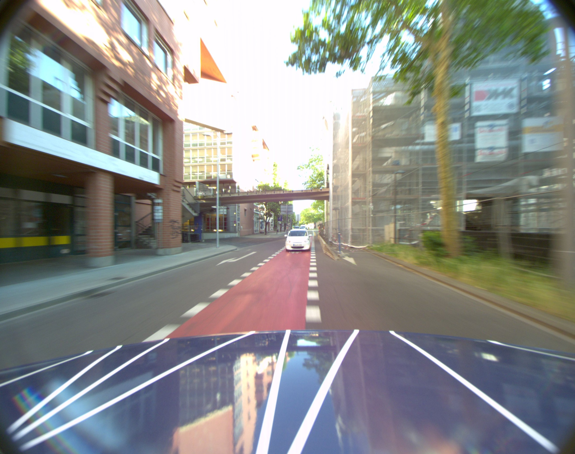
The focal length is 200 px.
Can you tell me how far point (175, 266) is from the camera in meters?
8.84

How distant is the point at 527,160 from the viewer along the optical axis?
12.2 meters

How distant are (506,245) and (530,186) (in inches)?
468

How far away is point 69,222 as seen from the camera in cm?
996

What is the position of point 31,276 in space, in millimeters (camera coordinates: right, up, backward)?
(-8580, -1564, -6732)

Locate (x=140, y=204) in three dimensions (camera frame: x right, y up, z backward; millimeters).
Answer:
(-12429, 2083, -16983)

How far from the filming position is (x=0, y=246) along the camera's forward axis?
7782 millimetres

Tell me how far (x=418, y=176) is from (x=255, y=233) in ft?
105

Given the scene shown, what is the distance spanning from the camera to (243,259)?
10984mm

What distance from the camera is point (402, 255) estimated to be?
905 centimetres

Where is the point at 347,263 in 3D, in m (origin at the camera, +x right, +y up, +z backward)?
(2.61, -1.54, -8.93)

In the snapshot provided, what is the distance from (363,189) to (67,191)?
1731 centimetres

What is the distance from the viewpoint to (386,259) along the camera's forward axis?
9.34 meters

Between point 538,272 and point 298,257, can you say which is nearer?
point 538,272

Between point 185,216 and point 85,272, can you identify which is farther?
point 185,216

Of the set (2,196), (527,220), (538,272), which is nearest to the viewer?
(538,272)

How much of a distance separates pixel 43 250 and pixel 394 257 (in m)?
16.0

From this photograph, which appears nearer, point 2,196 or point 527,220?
point 2,196

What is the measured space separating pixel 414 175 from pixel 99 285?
16.3 m

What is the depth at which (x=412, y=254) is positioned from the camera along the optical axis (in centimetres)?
878

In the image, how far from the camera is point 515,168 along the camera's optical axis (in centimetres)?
1241

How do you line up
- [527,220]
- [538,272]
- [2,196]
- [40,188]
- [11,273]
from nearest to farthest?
[538,272]
[11,273]
[2,196]
[40,188]
[527,220]

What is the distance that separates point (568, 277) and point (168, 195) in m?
13.8
